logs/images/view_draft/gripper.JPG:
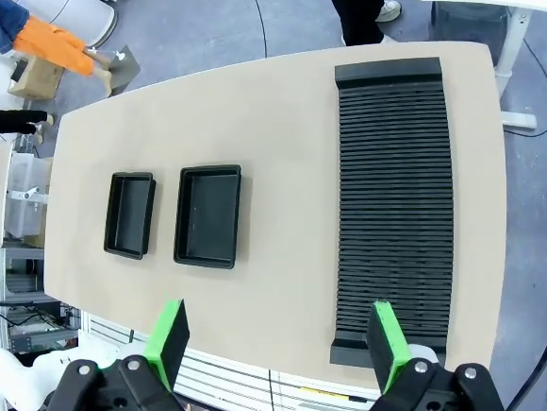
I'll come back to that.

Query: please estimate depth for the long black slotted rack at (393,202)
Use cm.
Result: 49.5 cm.
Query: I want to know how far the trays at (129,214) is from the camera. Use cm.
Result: 75.1 cm.
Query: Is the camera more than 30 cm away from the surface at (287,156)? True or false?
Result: True.
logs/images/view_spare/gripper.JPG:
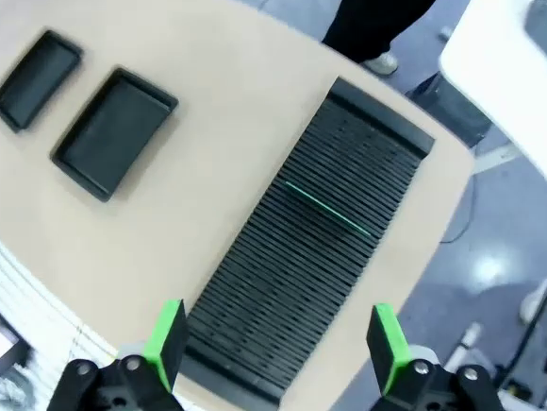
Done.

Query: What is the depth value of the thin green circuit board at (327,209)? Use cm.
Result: 47.2 cm.
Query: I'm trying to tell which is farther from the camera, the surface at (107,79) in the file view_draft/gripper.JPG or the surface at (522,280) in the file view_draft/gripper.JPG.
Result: The surface at (107,79) in the file view_draft/gripper.JPG.
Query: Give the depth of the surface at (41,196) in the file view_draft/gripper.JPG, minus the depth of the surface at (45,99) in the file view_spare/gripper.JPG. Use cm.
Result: 116.4 cm.
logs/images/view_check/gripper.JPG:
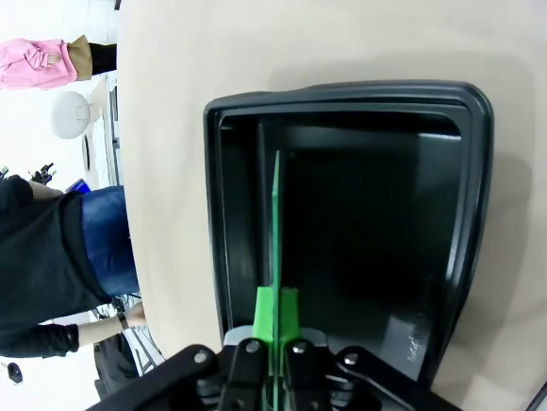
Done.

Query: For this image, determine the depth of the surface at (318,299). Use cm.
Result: 17.3 cm.
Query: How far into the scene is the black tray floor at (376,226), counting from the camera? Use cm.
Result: 13.5 cm.
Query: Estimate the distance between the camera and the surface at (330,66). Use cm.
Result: 14.5 cm.
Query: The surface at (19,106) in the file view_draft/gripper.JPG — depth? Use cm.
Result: 279.3 cm.
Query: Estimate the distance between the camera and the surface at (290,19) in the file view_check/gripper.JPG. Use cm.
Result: 15.9 cm.
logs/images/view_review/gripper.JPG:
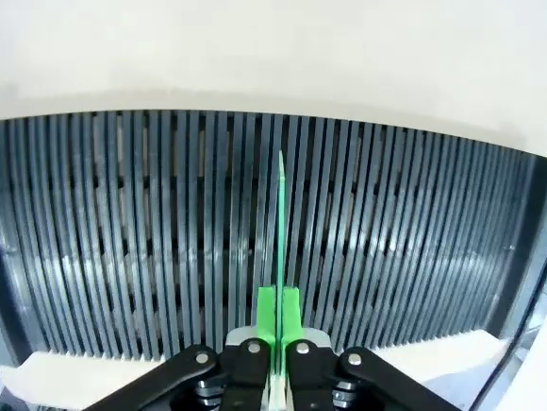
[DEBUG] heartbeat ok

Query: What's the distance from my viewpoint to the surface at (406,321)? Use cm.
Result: 25.3 cm.
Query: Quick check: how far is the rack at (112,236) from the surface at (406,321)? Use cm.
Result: 23.3 cm.
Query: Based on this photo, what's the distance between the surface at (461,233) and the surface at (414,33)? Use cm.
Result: 15.6 cm.
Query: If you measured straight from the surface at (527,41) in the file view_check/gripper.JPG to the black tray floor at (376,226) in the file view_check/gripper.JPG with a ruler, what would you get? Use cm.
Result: 9.3 cm.
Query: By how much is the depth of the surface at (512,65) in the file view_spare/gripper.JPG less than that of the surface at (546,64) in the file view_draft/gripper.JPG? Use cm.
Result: 53.3 cm.
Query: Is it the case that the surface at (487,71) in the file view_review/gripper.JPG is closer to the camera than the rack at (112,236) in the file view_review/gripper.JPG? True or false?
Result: False.
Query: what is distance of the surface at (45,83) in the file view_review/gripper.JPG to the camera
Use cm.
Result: 17.5 cm.
